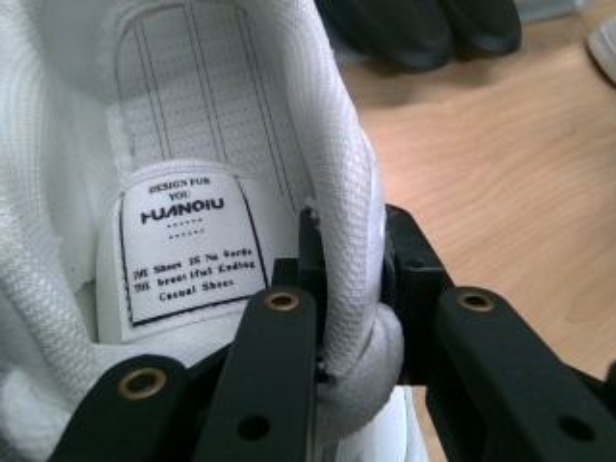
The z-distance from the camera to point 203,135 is 6 in.
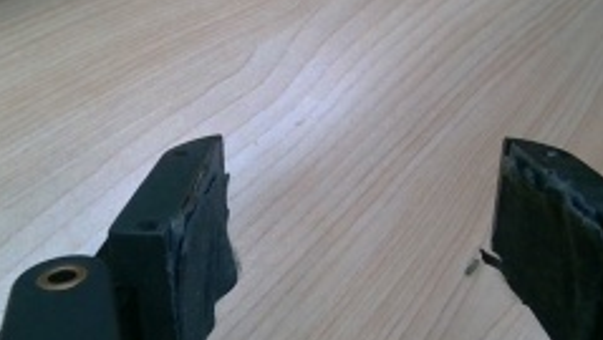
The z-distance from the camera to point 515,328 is 8 in.
